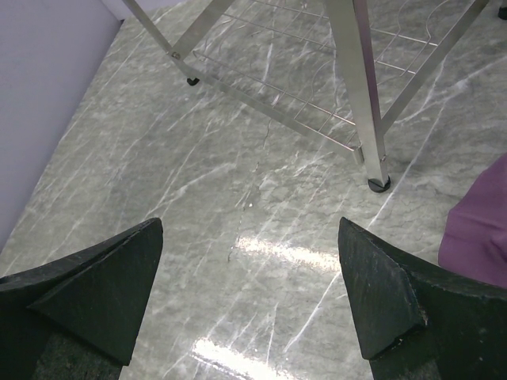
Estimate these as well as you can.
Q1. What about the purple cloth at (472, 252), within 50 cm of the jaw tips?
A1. yes

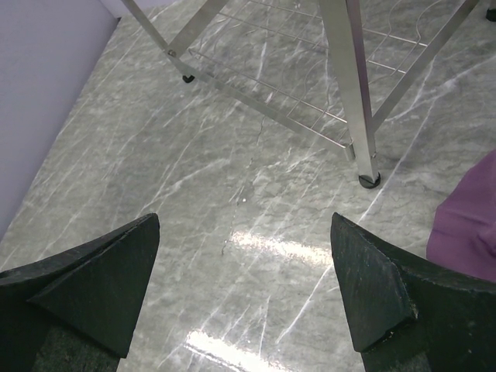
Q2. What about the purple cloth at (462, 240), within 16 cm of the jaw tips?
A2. no

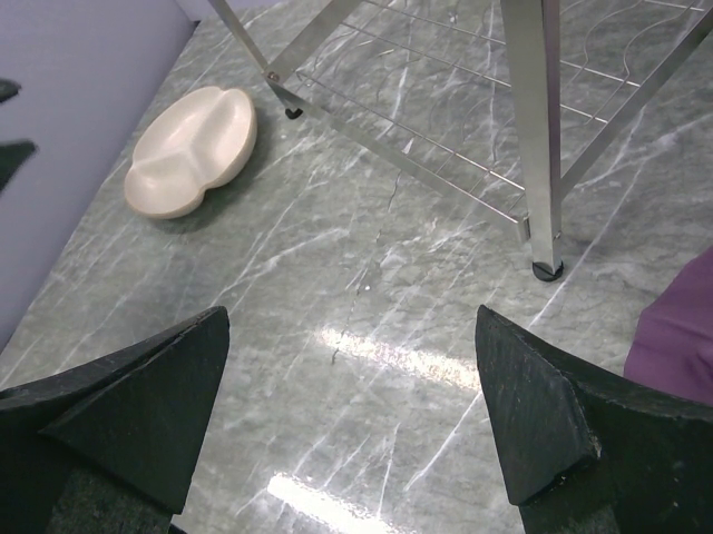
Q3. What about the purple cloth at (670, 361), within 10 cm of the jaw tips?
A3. no

